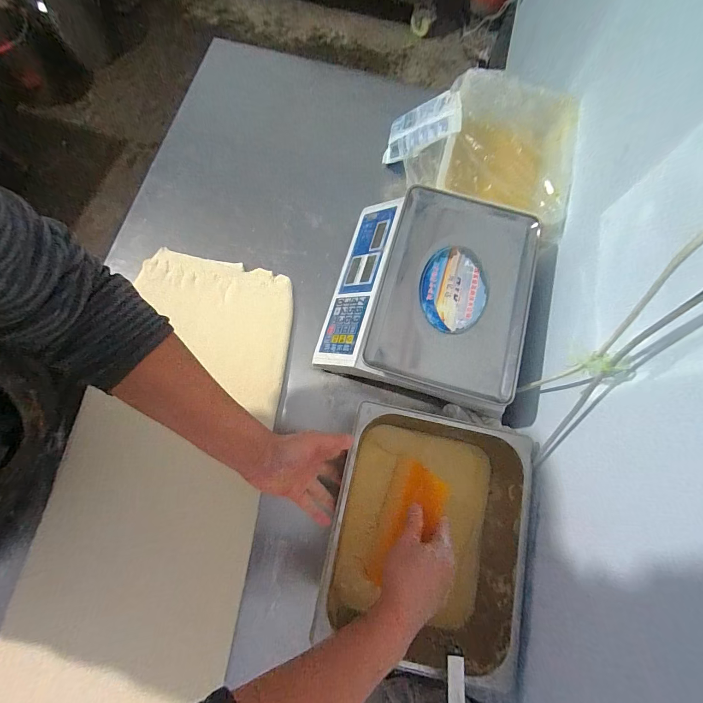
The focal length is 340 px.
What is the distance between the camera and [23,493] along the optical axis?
525 mm

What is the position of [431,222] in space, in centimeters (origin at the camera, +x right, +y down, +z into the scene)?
(13.5, -21.8, 58.6)

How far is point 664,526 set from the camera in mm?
303

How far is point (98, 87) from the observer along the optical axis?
169.1 centimetres

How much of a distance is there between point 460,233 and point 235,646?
738 millimetres

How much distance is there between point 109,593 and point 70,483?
203mm

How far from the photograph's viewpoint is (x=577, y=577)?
1.257ft

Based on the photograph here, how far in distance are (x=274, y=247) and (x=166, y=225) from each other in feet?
0.757

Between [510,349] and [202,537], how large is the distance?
0.662 m

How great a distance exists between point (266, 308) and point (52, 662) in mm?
611

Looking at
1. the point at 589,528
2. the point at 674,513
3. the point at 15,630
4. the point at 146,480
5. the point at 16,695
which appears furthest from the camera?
the point at 146,480

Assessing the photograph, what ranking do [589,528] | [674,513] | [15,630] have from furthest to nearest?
[15,630] → [589,528] → [674,513]

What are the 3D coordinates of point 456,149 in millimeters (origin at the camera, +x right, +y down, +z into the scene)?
(198, -381, 657)

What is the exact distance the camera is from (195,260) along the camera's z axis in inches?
26.05

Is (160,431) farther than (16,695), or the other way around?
(160,431)

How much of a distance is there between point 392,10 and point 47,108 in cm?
190.6

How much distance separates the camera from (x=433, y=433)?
0.576 meters

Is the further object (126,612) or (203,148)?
(203,148)

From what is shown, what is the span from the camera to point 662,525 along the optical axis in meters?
0.306

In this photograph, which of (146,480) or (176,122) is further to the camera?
(176,122)

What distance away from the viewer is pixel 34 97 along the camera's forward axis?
1.671 meters

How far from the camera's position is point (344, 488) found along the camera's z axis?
18.89 inches

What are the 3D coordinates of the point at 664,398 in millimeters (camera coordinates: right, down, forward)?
(312, 48, 345)
